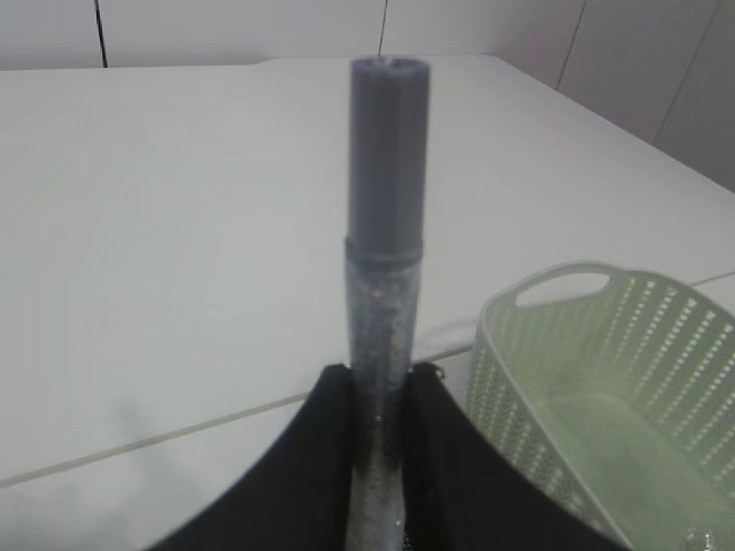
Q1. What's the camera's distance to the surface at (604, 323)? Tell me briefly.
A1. About 13.8 inches.

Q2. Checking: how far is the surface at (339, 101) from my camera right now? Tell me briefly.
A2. Maybe 28.9 inches.

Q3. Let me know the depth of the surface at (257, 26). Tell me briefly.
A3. 31.1 inches or so.

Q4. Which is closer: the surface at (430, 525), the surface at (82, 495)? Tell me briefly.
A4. The surface at (430, 525), it seems.

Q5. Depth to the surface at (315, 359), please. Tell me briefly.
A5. It's about 14.7 inches away.

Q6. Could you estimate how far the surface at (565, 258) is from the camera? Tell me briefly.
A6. Around 20.0 inches.

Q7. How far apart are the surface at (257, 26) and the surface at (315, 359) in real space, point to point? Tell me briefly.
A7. I'd say 22.9 inches.

